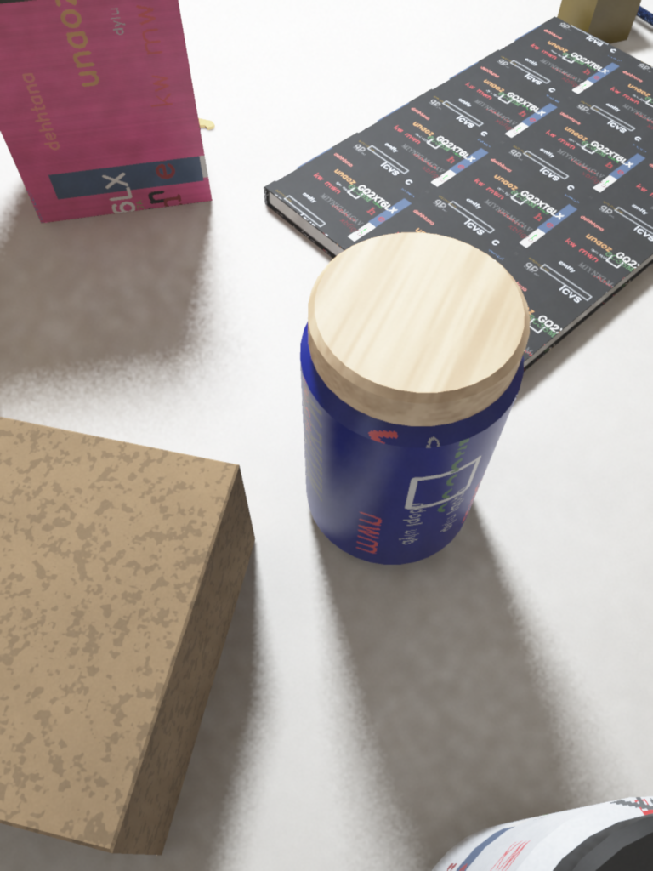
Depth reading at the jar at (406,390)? 180 mm
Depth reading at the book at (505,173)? 379 mm
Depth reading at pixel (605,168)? 381 mm
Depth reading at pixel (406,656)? 259 mm
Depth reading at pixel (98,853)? 227 mm
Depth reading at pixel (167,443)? 306 mm
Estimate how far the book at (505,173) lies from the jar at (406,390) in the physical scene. 248 mm
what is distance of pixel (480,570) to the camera 277 mm
